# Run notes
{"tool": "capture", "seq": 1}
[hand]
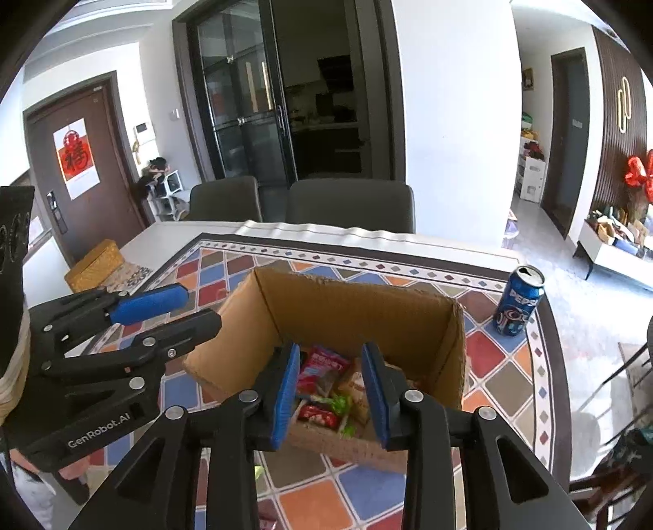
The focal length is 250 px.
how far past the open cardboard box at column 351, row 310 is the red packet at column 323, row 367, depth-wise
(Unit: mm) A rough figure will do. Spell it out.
forty-two millimetres

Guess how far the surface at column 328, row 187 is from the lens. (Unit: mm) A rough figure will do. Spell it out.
six hundred sixty-six millimetres

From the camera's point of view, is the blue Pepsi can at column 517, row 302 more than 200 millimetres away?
yes

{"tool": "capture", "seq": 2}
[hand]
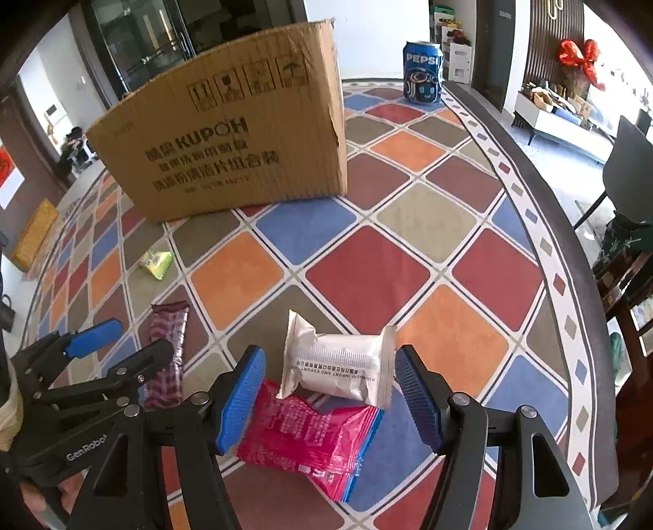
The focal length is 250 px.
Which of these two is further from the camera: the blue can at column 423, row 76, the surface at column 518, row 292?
the blue can at column 423, row 76

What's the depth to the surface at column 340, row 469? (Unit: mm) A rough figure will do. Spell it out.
ninety-nine millimetres

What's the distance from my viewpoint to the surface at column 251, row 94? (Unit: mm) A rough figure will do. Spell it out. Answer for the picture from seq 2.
one hundred twenty-three millimetres

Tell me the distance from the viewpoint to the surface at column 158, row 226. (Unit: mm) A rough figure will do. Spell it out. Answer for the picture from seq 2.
two hundred forty-four millimetres

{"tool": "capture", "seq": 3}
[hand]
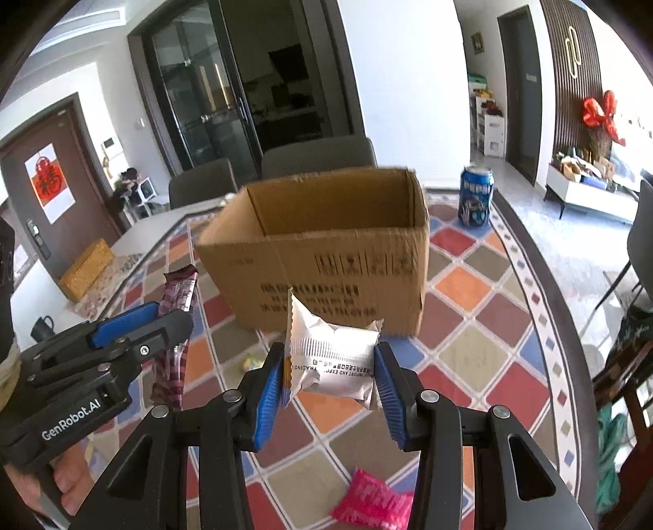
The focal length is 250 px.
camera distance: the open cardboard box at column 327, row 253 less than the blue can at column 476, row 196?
yes

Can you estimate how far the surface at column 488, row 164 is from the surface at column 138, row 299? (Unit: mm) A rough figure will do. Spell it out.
three thousand four hundred twenty-six millimetres

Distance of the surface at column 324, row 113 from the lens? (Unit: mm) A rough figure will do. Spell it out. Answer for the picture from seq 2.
one hundred thirty-nine millimetres

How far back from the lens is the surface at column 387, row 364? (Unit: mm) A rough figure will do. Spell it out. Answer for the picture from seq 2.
one hundred twenty-six millimetres

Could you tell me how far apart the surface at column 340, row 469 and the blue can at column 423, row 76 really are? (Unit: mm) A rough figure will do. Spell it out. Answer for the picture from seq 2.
four hundred forty-nine millimetres

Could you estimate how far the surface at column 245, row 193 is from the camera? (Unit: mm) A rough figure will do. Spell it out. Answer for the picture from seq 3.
three hundred thirty-one millimetres

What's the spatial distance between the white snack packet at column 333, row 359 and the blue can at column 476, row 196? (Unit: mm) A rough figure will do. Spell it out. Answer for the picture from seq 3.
three hundred ninety-seven millimetres

